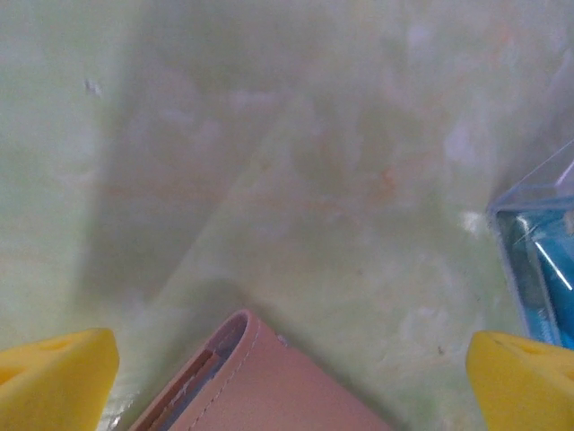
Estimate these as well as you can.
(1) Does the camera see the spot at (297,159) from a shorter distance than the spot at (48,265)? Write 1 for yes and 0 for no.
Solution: 0
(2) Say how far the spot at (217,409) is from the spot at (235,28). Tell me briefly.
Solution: Estimated: 11.1 cm.
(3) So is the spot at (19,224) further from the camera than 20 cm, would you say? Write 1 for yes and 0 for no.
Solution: 0
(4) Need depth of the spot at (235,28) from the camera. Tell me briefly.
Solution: 10.6 cm.
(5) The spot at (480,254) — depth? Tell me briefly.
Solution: It's roughly 15.9 cm from the lens.
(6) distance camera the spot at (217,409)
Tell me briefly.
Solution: 9.7 cm, roughly.
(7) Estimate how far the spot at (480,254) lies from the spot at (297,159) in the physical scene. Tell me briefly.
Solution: Roughly 10.1 cm in a straight line.
